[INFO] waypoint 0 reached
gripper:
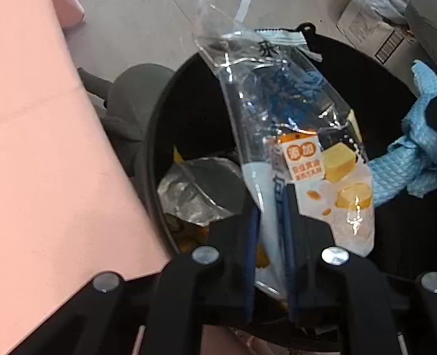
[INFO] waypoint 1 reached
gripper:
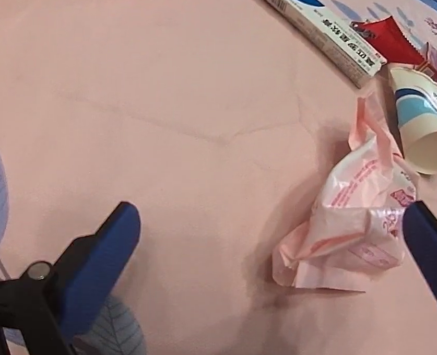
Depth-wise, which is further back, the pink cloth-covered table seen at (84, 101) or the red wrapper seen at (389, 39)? the red wrapper
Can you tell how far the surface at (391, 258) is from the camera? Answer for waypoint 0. around 0.243 metres
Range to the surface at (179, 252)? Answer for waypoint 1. around 0.165 metres
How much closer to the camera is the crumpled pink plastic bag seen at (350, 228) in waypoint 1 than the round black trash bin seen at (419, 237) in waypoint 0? 0.082 metres
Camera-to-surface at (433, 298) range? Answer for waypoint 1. around 0.193 metres
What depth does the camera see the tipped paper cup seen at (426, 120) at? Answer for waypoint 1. around 0.207 metres
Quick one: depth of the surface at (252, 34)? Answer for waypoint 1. around 0.246 metres
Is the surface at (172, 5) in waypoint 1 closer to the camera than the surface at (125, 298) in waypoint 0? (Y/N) N
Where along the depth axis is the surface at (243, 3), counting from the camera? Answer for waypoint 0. around 0.865 metres
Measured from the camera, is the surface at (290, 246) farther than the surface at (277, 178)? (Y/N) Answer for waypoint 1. N
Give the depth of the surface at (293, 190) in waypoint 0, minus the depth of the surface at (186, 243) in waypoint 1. -0.056 metres
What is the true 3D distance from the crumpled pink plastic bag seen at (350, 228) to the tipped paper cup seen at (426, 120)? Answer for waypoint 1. around 0.134 metres
